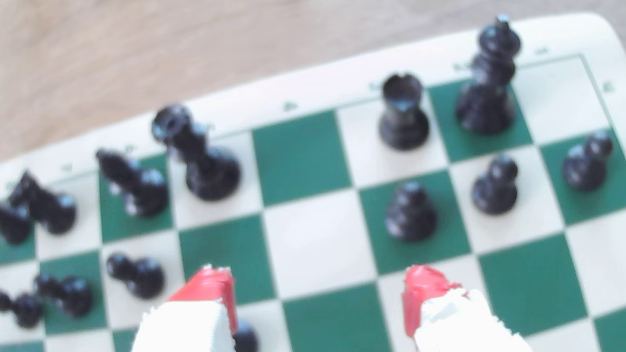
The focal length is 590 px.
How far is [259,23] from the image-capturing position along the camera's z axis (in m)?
0.268

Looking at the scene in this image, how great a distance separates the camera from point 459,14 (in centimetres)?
25.3

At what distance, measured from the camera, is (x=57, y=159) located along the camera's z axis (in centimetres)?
25.8

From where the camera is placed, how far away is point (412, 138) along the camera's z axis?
22.3cm

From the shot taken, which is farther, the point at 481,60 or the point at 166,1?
the point at 166,1

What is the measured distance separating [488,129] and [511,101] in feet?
0.048

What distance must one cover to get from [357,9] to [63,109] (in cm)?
15.3

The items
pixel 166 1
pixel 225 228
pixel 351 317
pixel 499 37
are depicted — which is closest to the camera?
pixel 499 37

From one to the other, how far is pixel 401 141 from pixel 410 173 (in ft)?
0.043

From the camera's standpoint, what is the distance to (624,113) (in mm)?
220

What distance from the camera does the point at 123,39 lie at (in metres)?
0.280

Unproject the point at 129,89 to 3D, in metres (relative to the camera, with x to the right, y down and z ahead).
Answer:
(-0.089, -0.041, 0.266)

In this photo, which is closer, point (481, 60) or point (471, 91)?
point (481, 60)

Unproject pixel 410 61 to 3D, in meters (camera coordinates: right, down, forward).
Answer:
(0.041, -0.049, 0.246)

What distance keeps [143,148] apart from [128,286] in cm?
6.5

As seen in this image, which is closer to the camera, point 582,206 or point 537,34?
point 582,206

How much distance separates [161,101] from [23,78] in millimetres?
99

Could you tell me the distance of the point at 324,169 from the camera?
23.3 cm

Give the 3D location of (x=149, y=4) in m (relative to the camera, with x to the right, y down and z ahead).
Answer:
(-0.087, -0.090, 0.286)

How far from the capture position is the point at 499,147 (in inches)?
8.84

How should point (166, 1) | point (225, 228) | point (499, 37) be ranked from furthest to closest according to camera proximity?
point (166, 1)
point (225, 228)
point (499, 37)

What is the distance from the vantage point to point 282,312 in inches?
8.44
